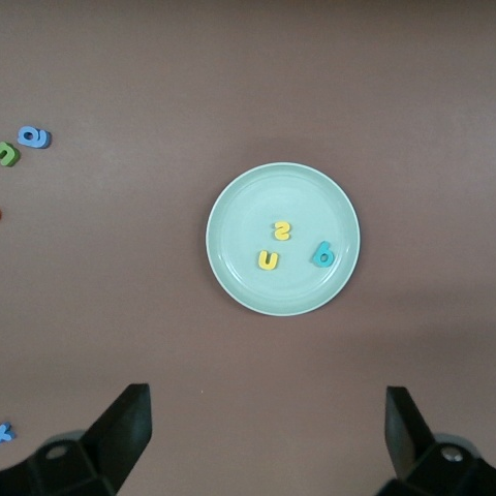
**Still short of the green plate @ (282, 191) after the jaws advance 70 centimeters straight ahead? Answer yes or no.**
No.

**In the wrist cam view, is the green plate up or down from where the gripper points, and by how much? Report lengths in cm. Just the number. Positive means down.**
-9.3

